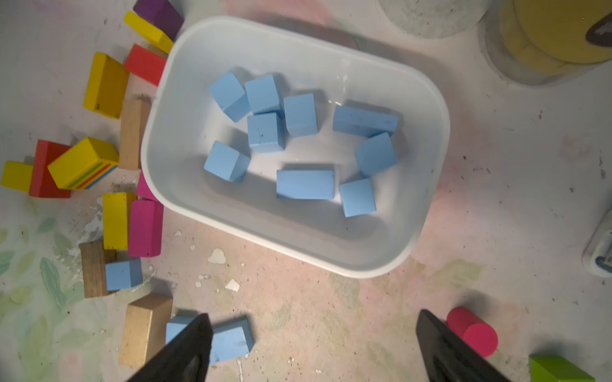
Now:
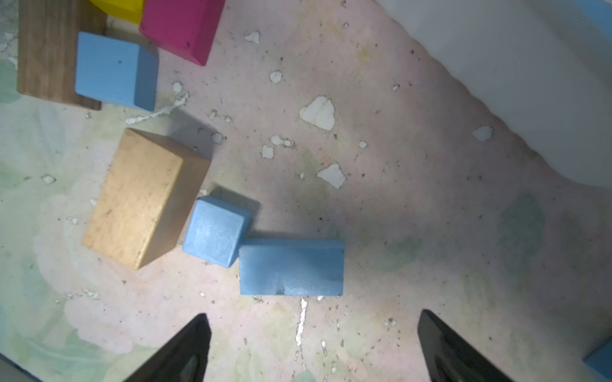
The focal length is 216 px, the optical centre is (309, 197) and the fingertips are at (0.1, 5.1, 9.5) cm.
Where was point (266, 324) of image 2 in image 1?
[222, 380]
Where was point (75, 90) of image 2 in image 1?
[107, 289]
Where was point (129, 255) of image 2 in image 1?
[138, 363]
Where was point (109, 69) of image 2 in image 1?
[118, 276]
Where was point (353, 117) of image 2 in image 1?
[234, 253]
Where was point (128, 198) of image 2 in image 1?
[134, 335]
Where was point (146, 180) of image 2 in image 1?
[139, 324]
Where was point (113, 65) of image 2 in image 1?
[120, 273]
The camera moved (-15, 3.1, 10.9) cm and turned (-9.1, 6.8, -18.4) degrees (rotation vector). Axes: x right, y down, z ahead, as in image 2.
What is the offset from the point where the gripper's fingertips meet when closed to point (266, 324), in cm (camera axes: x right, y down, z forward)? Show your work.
Same point in image 1: (222, 380)
Lens distortion: small
With the camera's turn undone = (222, 380) rotated by (9.1, -6.8, 18.4) degrees = (154, 300)
Disparity in x = 154 - 266 = -112 px
Pixels from centre = 154 - 309 = -155 px
Depth = (focal length * move right - pixels from centre * move ahead) / disparity = (216 * (-15) - (-155) * 10.9) / (-112) = (-3240 - (-1689.5)) / (-112) = -1550.5 / (-112) = 13.8 cm
Right of the camera: about -2.8 cm
Down from the camera: about 7.5 cm
From the fingertips = (right, down, depth) - fingertips = (-2.8, 7.5, 13.8) - (0.1, 5.1, 9.5) = (-2.9, 2.4, 4.3) cm
Between the fingers? no
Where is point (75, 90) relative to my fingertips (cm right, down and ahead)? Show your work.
Same point in image 1: (107, 289)
Lens distortion: small, but non-square pixels can throw off triangulation
Estimated depth: about 11.4 cm
Right of the camera: about -12.4 cm
Down from the camera: about -5.3 cm
From the fingertips = (right, down, depth) - fingertips = (-12.4, -5.3, 11.4) - (0.1, 5.1, 9.5) = (-12.5, -10.4, 1.9) cm
Between the fingers? no
